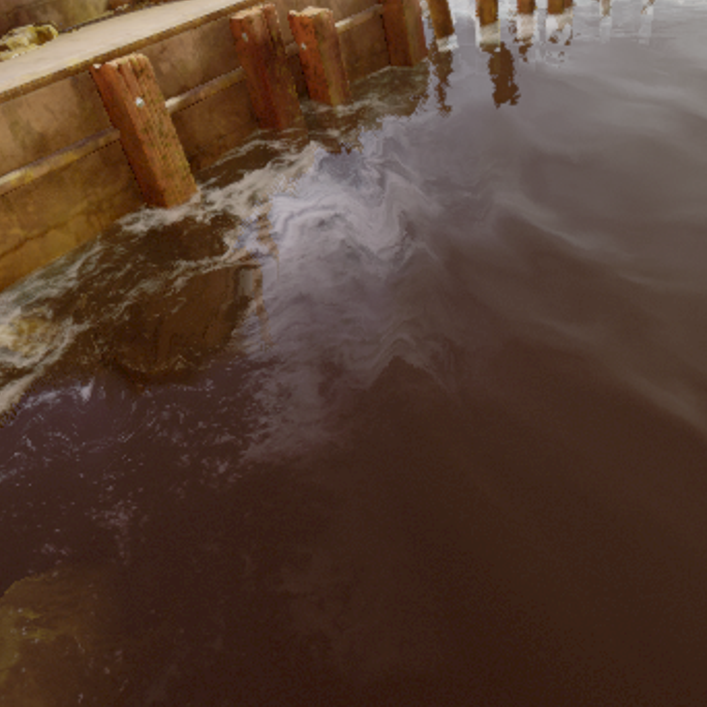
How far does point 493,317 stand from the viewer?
5.70 meters

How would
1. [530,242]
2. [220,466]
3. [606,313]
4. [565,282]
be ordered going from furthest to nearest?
[530,242], [565,282], [606,313], [220,466]

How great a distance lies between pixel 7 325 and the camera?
603 centimetres

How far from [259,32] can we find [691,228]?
4850 mm

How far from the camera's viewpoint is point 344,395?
17.5 feet

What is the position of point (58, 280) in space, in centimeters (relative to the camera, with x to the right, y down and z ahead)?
(-285, -75, 650)

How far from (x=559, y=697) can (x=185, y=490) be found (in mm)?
2804

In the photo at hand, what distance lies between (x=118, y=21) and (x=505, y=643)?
770 cm

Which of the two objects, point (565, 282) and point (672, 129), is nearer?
point (565, 282)

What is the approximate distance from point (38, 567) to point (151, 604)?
4.31 feet

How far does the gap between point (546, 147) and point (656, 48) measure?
3.98 metres

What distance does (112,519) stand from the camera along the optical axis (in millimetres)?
4883

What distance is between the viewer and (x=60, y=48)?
22.5ft

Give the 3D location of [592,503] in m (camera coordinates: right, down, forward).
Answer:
(1.46, 0.89, 4.10)

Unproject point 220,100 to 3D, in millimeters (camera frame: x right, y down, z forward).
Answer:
(-1491, -2868, 7233)

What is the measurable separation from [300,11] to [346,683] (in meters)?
7.17

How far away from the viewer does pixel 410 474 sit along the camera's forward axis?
4.58 m

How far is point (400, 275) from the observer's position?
652 cm

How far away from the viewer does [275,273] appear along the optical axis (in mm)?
7081

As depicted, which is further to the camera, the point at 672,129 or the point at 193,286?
the point at 672,129

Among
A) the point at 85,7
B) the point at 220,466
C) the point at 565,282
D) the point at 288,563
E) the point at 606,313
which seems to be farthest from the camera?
the point at 85,7

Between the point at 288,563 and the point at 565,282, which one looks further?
the point at 565,282

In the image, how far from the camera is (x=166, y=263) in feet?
24.1
